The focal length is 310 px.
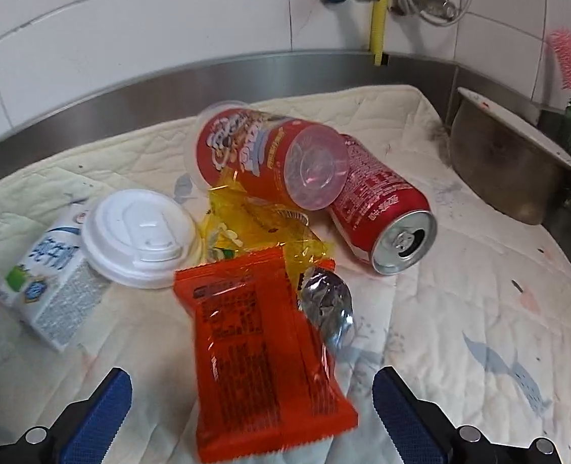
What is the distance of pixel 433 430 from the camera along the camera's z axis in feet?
0.212

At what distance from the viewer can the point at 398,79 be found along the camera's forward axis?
15.42 inches

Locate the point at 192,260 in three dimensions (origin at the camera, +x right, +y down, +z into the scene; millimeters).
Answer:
(-69, 20, 222)

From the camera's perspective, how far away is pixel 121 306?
0.194m

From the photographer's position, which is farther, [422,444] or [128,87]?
[128,87]

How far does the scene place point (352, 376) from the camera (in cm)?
16.2

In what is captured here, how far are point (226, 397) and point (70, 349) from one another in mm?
127

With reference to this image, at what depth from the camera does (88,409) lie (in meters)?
0.065

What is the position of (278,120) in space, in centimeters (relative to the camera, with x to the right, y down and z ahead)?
(-0.3, -7.3, 19.3)

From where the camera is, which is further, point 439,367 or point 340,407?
point 439,367

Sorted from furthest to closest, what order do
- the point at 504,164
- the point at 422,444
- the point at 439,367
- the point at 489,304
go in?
1. the point at 504,164
2. the point at 489,304
3. the point at 439,367
4. the point at 422,444

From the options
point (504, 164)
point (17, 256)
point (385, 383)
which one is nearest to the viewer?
point (385, 383)

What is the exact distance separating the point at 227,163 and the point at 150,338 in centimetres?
12.9

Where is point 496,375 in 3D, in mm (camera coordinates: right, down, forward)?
(145, 86, 156)

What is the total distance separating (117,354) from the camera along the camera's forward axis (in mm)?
166

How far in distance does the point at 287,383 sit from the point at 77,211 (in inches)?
8.13

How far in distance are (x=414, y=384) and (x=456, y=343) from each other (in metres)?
0.046

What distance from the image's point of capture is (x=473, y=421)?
13.5 centimetres

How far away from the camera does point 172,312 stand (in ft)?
0.629

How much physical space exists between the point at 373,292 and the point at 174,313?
0.137 metres

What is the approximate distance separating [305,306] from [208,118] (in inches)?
6.90

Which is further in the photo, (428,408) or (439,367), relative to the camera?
(439,367)

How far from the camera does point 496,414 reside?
0.136 m
